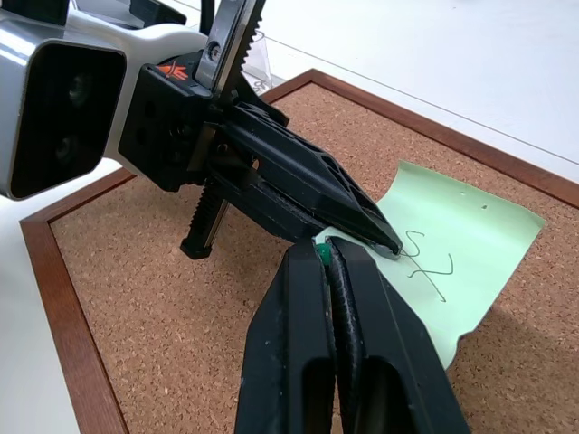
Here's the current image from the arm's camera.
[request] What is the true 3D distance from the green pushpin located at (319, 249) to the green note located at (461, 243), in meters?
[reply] 0.058 m
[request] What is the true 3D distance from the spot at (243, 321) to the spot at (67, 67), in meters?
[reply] 0.138 m
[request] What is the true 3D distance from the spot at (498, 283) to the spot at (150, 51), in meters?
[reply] 0.139 m
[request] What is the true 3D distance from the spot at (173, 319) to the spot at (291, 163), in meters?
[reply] 0.121 m
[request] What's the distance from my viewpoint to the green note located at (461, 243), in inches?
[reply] 4.8 in
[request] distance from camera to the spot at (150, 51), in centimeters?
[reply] 12.1 cm
